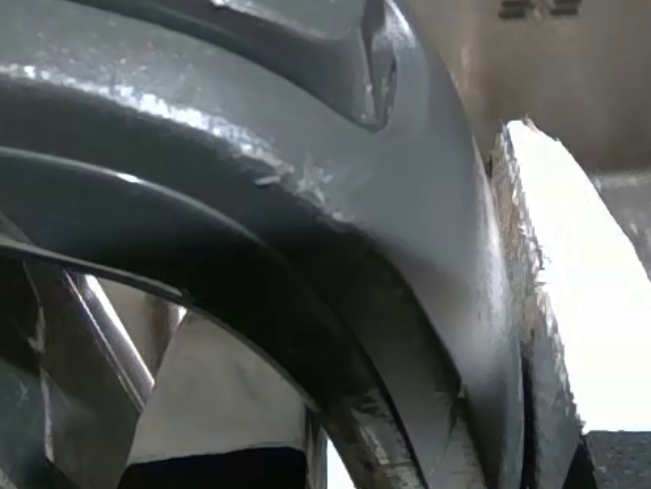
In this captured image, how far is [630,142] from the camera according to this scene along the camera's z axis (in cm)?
60.6

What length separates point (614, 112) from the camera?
0.571 meters

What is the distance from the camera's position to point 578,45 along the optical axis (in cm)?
50.6

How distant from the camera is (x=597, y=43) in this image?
1.659ft

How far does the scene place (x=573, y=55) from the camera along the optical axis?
20.20 inches

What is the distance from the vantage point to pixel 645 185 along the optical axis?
642 millimetres
